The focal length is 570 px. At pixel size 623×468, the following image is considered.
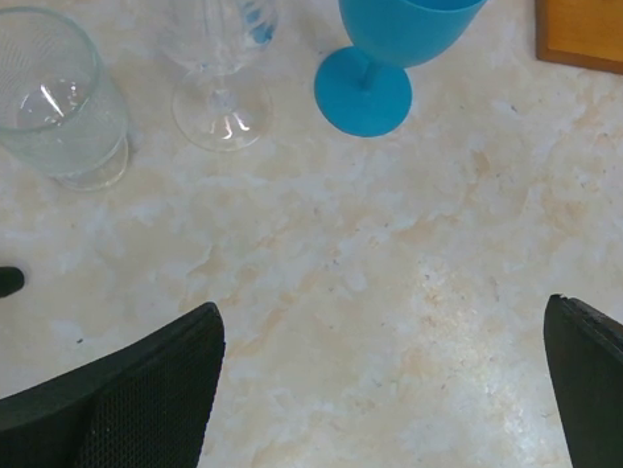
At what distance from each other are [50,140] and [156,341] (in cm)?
22.1

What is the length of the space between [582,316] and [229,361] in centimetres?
29.3

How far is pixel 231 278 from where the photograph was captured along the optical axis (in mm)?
394

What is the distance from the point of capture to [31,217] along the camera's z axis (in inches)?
15.45

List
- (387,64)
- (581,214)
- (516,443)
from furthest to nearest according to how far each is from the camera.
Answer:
1. (581,214)
2. (516,443)
3. (387,64)

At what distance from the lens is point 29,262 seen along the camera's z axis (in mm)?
386

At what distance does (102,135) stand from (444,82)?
0.832 feet

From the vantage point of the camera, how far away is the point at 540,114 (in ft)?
1.457

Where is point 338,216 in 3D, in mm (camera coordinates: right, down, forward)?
(21, -13, 410)

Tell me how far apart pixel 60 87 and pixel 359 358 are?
249 mm

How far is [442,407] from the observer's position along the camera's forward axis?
0.385 meters

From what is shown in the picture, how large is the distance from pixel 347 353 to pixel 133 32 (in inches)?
10.77

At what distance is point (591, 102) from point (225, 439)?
385 mm

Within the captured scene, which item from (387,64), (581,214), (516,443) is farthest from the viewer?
(581,214)

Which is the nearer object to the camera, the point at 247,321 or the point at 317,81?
the point at 247,321

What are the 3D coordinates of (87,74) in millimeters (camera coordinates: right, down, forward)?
(-122, -88, 335)

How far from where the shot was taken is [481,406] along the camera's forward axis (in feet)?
1.272

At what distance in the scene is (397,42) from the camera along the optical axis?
0.297 meters

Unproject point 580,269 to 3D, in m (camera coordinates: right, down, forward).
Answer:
(0.208, 0.027, 0.417)

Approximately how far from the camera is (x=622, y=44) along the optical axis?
0.445m

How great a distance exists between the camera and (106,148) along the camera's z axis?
0.350 m

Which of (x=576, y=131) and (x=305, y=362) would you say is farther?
(x=576, y=131)

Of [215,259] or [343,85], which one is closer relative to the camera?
[215,259]
